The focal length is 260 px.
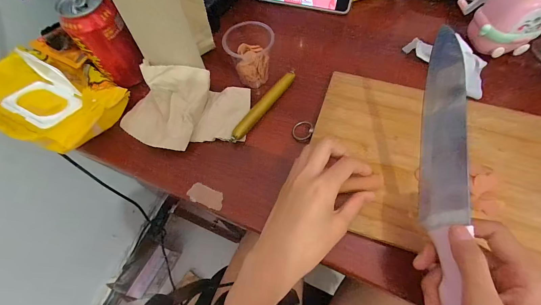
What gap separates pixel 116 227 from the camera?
0.831 m

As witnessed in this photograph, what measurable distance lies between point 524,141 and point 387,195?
7.00 inches

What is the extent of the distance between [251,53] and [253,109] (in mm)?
77

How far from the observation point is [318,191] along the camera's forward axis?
222 millimetres

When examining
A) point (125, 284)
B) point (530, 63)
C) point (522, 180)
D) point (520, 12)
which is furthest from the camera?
point (125, 284)

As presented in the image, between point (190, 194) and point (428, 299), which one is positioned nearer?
point (428, 299)

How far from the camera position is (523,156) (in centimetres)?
29.2

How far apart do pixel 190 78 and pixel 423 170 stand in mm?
284

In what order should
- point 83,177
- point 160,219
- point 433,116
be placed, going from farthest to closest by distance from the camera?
1. point 160,219
2. point 83,177
3. point 433,116

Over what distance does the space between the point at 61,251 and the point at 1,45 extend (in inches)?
20.26

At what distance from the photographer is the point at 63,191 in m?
0.611

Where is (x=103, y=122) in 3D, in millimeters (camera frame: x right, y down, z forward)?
(-214, -38, 330)

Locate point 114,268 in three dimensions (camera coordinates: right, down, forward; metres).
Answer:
(-0.525, 0.390, 0.871)

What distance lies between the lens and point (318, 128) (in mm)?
320

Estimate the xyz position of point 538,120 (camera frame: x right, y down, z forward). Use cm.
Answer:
(31.9, -3.8, 30.7)

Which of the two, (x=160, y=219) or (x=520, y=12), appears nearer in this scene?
(x=520, y=12)

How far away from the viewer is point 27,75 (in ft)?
1.225

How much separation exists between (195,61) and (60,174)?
0.479 meters

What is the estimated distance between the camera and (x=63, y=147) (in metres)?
0.298

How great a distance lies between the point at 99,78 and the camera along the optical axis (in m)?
0.355

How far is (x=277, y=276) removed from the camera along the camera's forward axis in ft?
0.712

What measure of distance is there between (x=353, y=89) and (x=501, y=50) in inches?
8.31

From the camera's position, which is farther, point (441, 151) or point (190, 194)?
point (190, 194)
